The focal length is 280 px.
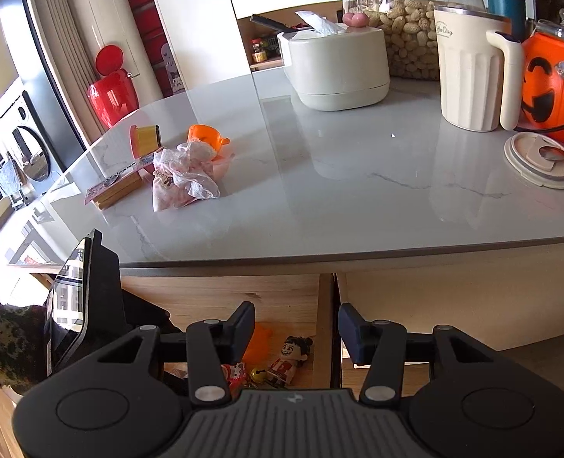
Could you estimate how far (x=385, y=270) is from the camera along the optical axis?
18.6 centimetres

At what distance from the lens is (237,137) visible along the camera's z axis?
34.4 centimetres

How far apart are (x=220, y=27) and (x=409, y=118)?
4.722ft

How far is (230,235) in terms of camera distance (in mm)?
213

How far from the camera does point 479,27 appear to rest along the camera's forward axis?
165 millimetres

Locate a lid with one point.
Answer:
(540, 164)

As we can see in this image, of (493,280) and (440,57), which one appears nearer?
(493,280)

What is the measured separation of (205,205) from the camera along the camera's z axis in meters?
0.25

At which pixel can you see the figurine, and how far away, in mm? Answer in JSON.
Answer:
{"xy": [290, 356], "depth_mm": 276}

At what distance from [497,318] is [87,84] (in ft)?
6.44

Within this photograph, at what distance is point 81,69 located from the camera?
1195 mm

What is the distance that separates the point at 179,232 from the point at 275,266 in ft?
0.30

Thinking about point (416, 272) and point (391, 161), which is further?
point (391, 161)

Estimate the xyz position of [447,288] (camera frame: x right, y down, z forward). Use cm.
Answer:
(12.5, 4.4, 19.0)

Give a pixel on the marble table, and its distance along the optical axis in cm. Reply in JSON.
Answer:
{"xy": [331, 195], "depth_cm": 21.9}

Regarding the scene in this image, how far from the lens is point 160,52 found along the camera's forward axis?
154.1 centimetres

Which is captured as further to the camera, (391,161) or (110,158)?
(110,158)

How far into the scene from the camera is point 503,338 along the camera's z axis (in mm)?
249

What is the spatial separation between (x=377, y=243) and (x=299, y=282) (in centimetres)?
15.2

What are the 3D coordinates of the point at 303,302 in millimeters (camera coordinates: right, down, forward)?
(25, 87, 335)

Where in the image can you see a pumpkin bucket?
[559, 87]

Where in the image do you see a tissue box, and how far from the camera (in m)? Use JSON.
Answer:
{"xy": [339, 67], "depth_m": 0.290}

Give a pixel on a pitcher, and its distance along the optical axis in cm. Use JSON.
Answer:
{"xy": [470, 67], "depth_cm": 20.0}
